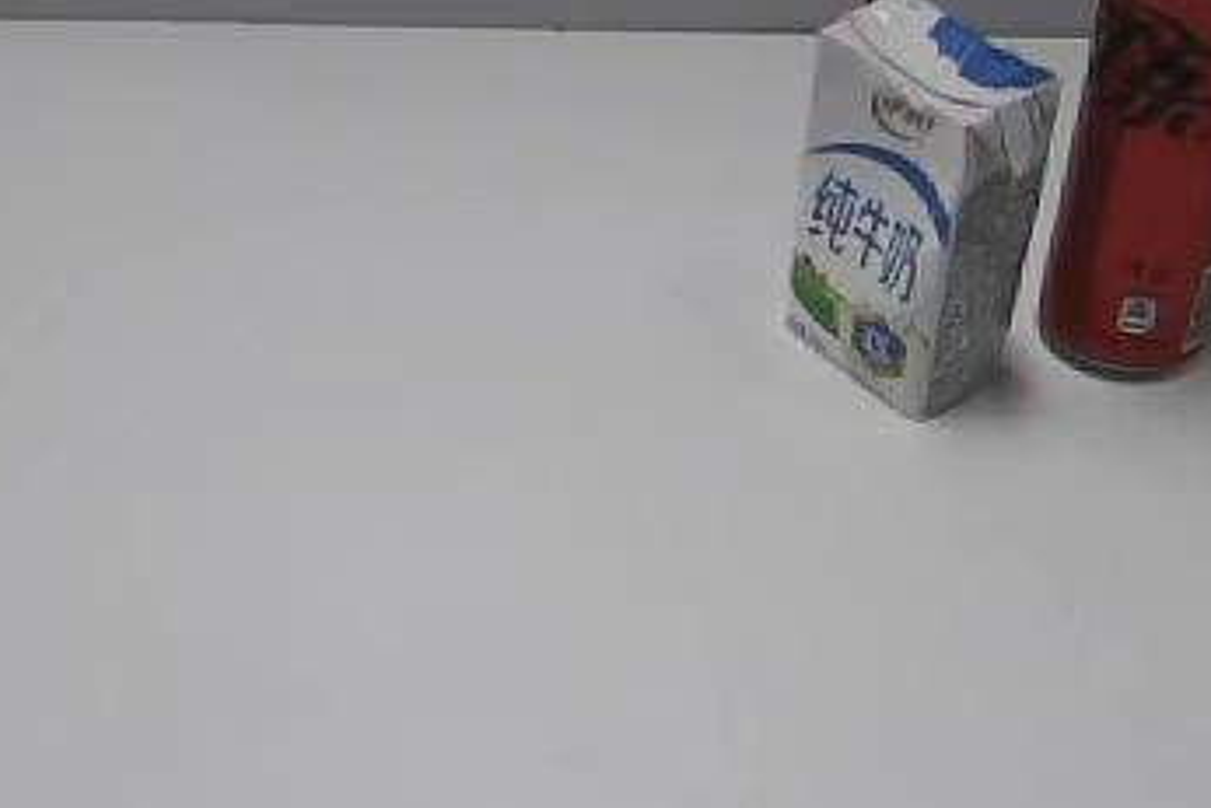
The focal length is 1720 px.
Depth reading at the milk carton?
Answer:
Roughly 44.8 cm from the viewpoint.
Would you mind estimating how wide the milk carton is?
Answer:
About 6.9 cm, judging by the image.
Work out how long the milk carton is.
Answer:
My estimate is 10.8 cm.
